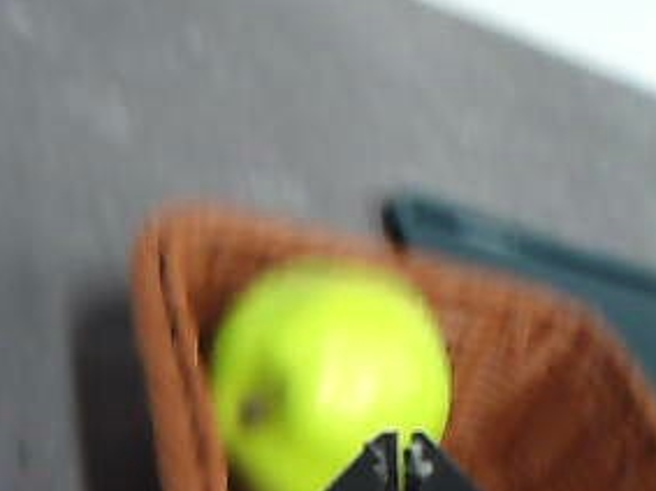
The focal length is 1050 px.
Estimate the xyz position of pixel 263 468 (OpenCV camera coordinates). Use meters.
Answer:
(-0.017, 0.059, 0.276)

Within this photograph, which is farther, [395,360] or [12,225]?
[12,225]

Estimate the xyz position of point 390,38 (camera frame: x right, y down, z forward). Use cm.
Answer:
(4.5, -14.7, 74.6)

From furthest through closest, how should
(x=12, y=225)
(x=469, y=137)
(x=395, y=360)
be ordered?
(x=469, y=137) > (x=12, y=225) > (x=395, y=360)

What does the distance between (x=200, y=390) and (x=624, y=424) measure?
6.94 inches

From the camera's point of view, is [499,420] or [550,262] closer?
[499,420]

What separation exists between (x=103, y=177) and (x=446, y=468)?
0.347 m

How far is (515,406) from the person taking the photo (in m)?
0.395

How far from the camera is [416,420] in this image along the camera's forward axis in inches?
11.27

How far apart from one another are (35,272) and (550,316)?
18.5 centimetres

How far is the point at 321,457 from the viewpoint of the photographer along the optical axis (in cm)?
27.2

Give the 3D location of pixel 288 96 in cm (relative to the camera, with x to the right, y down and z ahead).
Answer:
(-2.2, -8.4, 59.2)

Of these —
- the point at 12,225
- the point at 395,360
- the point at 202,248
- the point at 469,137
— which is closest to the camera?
the point at 395,360

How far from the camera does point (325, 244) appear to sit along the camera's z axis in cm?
34.7

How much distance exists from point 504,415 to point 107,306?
0.152 metres

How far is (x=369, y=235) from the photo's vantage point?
509mm

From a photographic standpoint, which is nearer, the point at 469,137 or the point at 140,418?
the point at 140,418

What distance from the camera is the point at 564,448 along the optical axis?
38.0cm

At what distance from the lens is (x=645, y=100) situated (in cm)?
94.0

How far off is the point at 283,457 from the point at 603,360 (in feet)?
0.527

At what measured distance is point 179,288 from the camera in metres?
0.293

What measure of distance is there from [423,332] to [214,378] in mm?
61

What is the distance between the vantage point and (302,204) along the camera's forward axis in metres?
0.503
